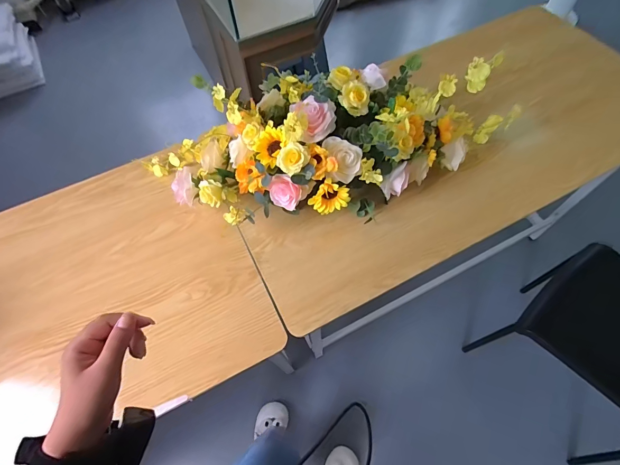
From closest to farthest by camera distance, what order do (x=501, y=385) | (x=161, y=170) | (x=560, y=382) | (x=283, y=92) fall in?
(x=283, y=92), (x=161, y=170), (x=560, y=382), (x=501, y=385)

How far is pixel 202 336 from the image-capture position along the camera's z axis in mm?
642

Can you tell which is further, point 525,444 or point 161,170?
point 525,444

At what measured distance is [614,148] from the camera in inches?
31.17

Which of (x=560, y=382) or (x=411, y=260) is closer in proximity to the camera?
(x=411, y=260)

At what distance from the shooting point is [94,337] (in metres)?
0.307

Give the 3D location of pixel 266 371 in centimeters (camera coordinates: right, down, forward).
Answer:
(-16.1, 51.6, 123.9)

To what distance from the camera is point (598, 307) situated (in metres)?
0.935

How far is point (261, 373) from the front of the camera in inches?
48.61

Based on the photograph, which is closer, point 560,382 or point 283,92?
point 283,92

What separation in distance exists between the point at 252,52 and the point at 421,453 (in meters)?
1.677

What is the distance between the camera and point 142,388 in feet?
1.959

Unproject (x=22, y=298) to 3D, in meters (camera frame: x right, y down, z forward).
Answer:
(-0.592, 0.137, 0.688)

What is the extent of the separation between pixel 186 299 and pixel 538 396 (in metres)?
1.230

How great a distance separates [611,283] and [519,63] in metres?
0.675

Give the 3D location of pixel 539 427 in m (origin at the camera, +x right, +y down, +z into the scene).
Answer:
(0.792, 0.673, 1.154)

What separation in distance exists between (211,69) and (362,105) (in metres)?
1.925

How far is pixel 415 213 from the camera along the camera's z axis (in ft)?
2.451

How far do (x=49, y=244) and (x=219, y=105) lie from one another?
49.9cm

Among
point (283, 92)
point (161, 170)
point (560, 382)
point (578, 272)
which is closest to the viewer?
point (283, 92)

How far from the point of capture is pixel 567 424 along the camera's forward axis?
3.565 feet

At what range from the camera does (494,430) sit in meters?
1.247

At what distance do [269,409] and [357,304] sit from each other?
728 millimetres
